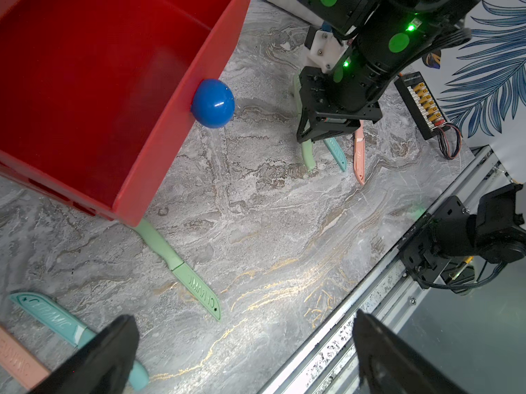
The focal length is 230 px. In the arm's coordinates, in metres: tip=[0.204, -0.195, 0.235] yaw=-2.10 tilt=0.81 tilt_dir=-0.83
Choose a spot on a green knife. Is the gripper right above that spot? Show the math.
Green knife: at (158, 244)
Where the gripper would land: (197, 290)
Gap right in the picture ~ -0.052 m
Gap up in the picture ~ 0.053 m
Picture right, in the arm's axes = (cos(yaw), sin(yaw)) = (cos(-2.10), sin(-2.10)) = (-0.505, -0.863)
Picture up, in the arm's axes = (-sin(yaw), cos(yaw)) = (0.863, -0.505)
Move = gap right * picture right + gap up * picture up = -0.052 * (-0.505, -0.863) + 0.053 * (0.863, -0.505) = (0.072, 0.018) m
New position = tip + move = (0.204, -0.195) + (0.072, 0.018) = (0.276, -0.177) m
Distance to move = sqrt(0.072**2 + 0.018**2) = 0.074 m
Lined up (within 0.02 m)? 0.074 >= 0.02, so no
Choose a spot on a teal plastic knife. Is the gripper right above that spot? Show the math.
Teal plastic knife: at (33, 302)
Where the gripper would land: (197, 290)
Gap right in the picture ~ -0.172 m
Gap up in the picture ~ -0.007 m
Picture right, in the arm's axes = (cos(yaw), sin(yaw)) = (cos(-2.10), sin(-2.10)) = (-0.505, -0.863)
Picture up, in the arm's axes = (-sin(yaw), cos(yaw)) = (0.863, -0.505)
Move = gap right * picture right + gap up * picture up = -0.172 * (-0.505, -0.863) + (-0.007) * (0.863, -0.505) = (0.081, 0.152) m
New position = tip + move = (0.204, -0.195) + (0.081, 0.152) = (0.285, -0.043) m
Distance to move = sqrt(0.081**2 + 0.152**2) = 0.172 m
Lined up (within 0.02 m)? 0.172 >= 0.02, so no
